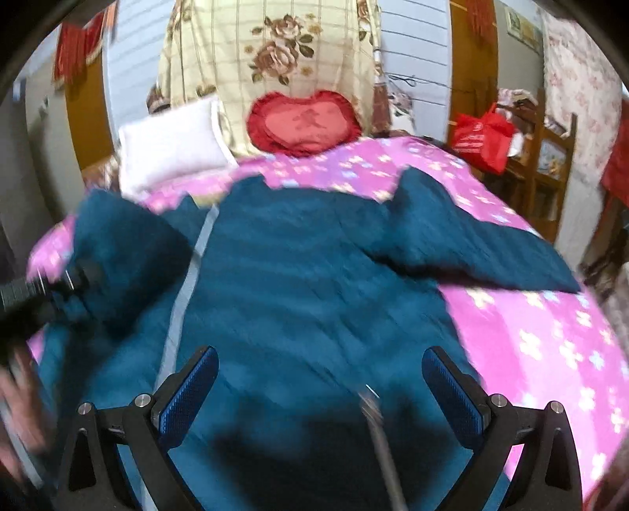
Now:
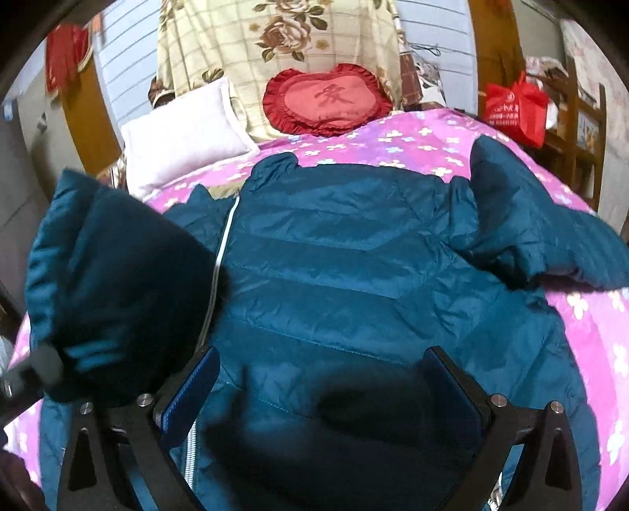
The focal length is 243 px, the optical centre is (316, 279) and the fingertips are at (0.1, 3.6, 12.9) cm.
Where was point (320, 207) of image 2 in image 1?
[274, 218]
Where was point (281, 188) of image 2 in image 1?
[248, 202]
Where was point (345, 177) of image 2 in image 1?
[299, 197]
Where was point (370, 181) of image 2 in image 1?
[317, 201]
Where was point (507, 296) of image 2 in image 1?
[393, 281]
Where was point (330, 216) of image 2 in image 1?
[280, 225]
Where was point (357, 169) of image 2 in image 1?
[309, 192]
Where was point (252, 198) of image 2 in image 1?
[226, 208]
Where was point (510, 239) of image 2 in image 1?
[399, 241]
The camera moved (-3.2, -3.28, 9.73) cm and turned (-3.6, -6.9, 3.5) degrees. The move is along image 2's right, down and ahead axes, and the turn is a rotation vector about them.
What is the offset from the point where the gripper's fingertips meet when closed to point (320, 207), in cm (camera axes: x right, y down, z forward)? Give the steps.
Same point in image 1: (274, 218)
Lens distortion: too large to triangulate
Depth by eye ≈ 26.4 cm
Right of the camera ≈ 0.4 cm
Down from the camera ≈ -8.0 cm
From the fingertips = (right, down, depth) − fingertips = (0.4, -8.0, 26.4) − (0.1, 3.6, 12.9) = (0.3, -11.6, 13.5) cm
Between the fingers? no
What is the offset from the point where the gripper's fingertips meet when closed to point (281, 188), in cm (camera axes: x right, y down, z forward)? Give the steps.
Same point in image 1: (248, 202)
Lens distortion: small
Corrected for the turn = (248, 202) rotated by (3.6, 6.9, -3.5) degrees = (273, 191)
Parallax in x = 273 − 281 = -8 px, too small to triangulate
Depth by eye ≈ 29.6 cm
Right of the camera ≈ -4.5 cm
Down from the camera ≈ -11.7 cm
From the fingertips = (right, down, depth) − fingertips = (-4.5, -11.7, 29.6) − (0.1, 3.6, 12.9) = (-4.6, -15.3, 16.7) cm
Between the fingers? no
